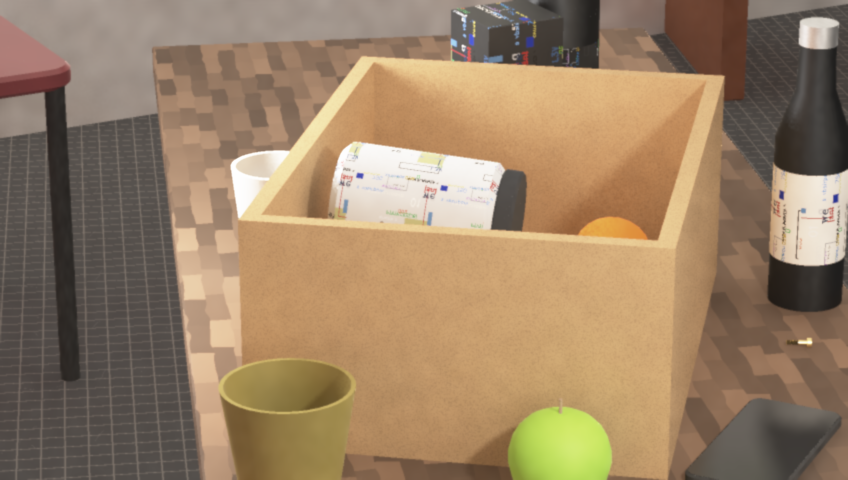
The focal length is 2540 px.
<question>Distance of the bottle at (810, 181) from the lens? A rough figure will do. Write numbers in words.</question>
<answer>One hundred ninety-nine centimetres</answer>
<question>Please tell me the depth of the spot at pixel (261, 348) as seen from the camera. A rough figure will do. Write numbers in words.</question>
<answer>One hundred seventy-seven centimetres</answer>
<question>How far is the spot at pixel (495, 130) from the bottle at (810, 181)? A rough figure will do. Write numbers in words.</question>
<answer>Twenty-seven centimetres</answer>
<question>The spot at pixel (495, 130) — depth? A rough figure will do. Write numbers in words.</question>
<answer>Two hundred ten centimetres</answer>
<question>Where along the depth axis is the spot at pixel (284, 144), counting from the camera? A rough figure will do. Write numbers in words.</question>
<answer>Two hundred forty-three centimetres</answer>
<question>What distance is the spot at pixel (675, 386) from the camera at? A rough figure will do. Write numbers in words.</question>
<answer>One hundred seventy-six centimetres</answer>
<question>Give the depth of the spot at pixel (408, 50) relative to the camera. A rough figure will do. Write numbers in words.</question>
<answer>Two hundred seventy-three centimetres</answer>
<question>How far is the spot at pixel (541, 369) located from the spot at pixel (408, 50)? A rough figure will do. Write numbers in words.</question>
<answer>One hundred four centimetres</answer>
